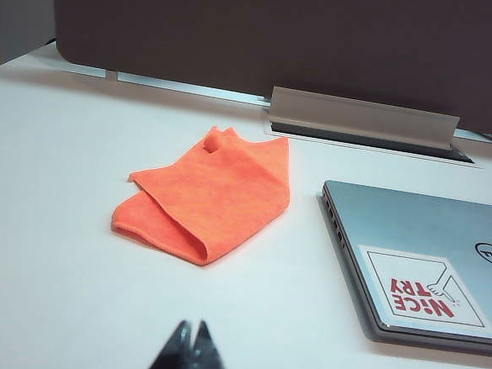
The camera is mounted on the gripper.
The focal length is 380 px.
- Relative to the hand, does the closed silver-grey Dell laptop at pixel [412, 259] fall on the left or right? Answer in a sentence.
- Relative to the end effector, the closed silver-grey Dell laptop at pixel [412, 259] falls on the right.
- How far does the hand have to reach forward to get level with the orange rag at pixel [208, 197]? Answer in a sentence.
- Along where the gripper points, the separation between its tips and the orange rag at pixel [208, 197] is 30.0 cm.
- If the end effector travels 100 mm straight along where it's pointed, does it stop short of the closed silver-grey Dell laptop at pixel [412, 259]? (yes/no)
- Yes
